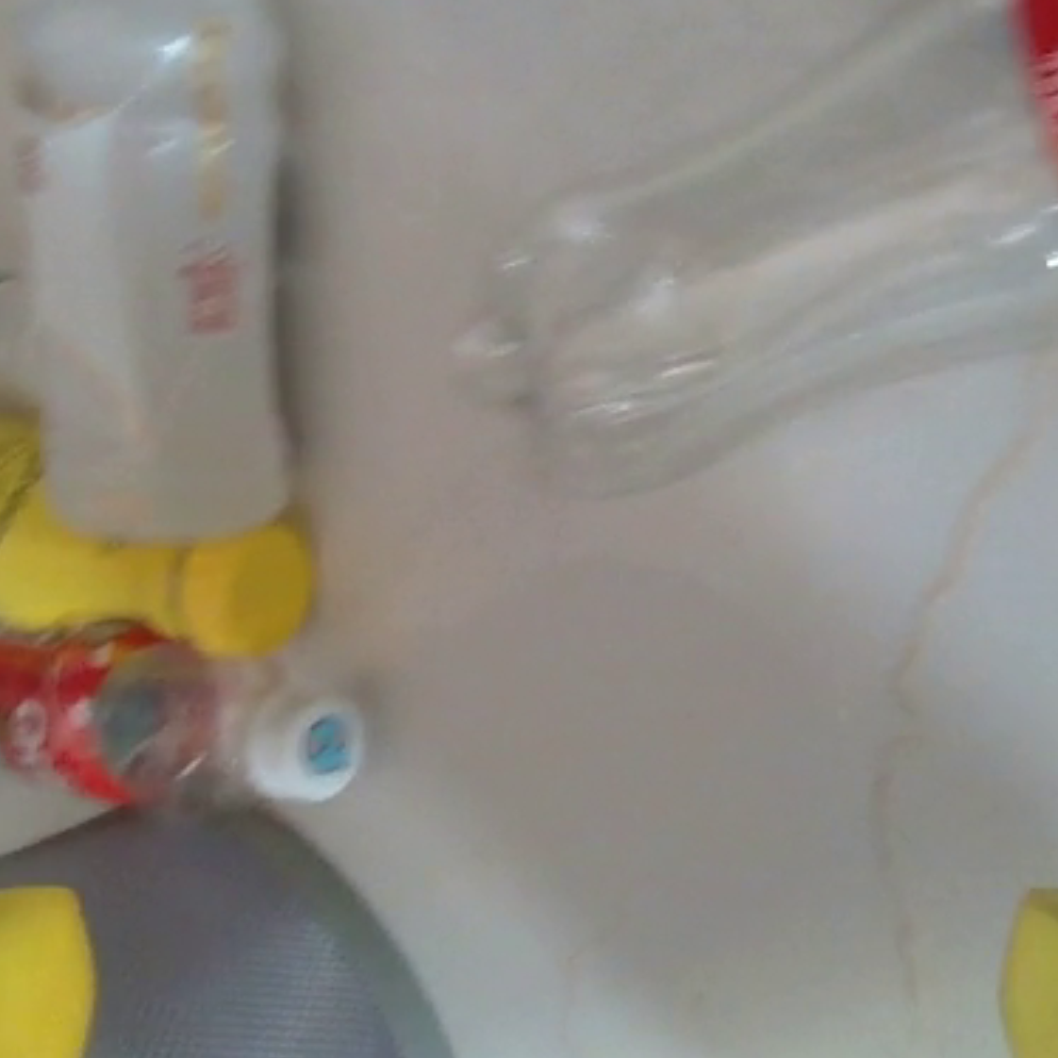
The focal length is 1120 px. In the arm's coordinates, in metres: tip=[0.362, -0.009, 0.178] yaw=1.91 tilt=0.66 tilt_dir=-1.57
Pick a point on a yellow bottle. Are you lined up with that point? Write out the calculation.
Yellow bottle: pixel (29, 550)
Spot straight below the gripper: (1030, 553)
Offset right in the picture ≈ -0.274 m
Offset up in the picture ≈ -0.033 m
Picture right, in the arm's axes = (cos(yaw), sin(yaw)) = (cos(1.91), sin(1.91)) = (-0.333, 0.943)
Picture up, in the arm's axes = (-sin(yaw), cos(yaw)) = (-0.943, -0.333)
Move = offset right × picture right + offset up × picture up = -0.274 × (-0.333, 0.943) + (-0.033) × (-0.943, -0.333) = (0.122, -0.247) m
Goal = tip + move = (0.362, -0.009) + (0.122, -0.247) = (0.484, -0.256) m
Length of the move = √(0.122² + (-0.247)²) = 0.275 m
Lined up (within 0.02 m)? 0.275 ≥ 0.02, so no
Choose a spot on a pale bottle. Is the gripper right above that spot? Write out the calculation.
Pale bottle: pixel (142, 210)
Spot straight below the gripper: (1030, 553)
Offset right in the picture ≈ -0.201 m
Offset up in the picture ≈ 0.067 m
Picture right, in the arm's axes = (cos(yaw), sin(yaw)) = (cos(1.91), sin(1.91)) = (-0.333, 0.943)
Picture up, in the arm's axes = (-sin(yaw), cos(yaw)) = (-0.943, -0.333)
Move = offset right × picture right + offset up × picture up = -0.201 × (-0.333, 0.943) + 0.067 × (-0.943, -0.333) = (0.004, -0.212) m
Goal = tip + move = (0.362, -0.009) + (0.004, -0.212) = (0.366, -0.221) m
Length of the move = √(0.004² + (-0.212)²) = 0.212 m
Lined up (within 0.02 m)? 0.212 ≥ 0.02, so no
